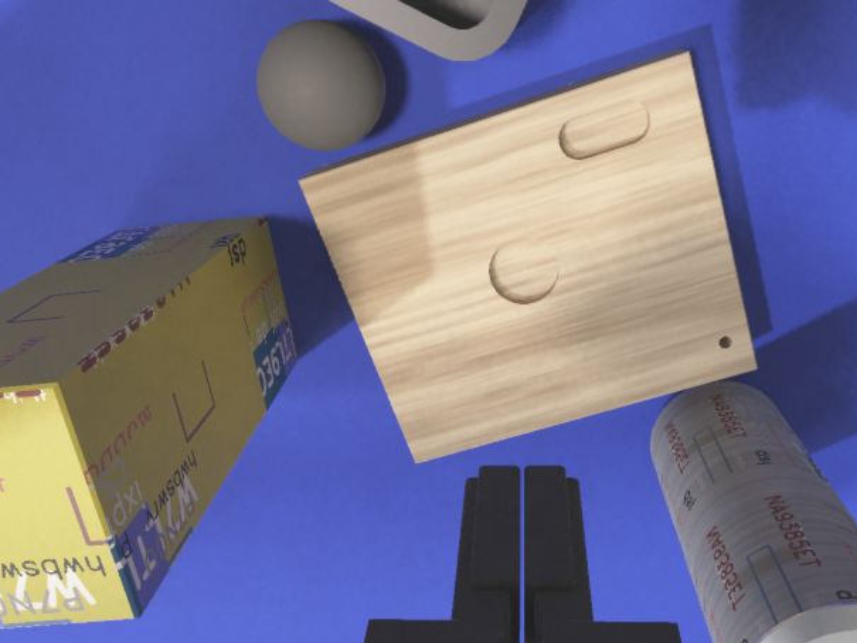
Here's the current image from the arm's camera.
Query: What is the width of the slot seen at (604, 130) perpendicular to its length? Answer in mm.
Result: 14mm.
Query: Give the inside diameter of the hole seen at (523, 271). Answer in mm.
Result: 24mm.
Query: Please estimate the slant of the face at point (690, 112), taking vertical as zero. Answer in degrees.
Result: 90°.
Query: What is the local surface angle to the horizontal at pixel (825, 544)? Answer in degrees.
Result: 90°.
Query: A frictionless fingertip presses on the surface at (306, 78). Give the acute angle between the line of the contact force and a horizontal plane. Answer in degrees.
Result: 80°.
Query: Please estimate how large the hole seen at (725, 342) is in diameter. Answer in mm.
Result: 5mm.
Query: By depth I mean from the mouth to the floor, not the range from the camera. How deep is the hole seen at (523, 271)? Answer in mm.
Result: 5mm.
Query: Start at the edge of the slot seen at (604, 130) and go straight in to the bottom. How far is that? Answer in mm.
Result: 5mm.
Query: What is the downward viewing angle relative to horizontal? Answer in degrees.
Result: 68°.
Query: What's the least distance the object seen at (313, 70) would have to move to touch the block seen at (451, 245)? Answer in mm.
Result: 5mm.
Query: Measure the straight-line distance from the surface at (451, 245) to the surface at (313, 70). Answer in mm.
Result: 71mm.
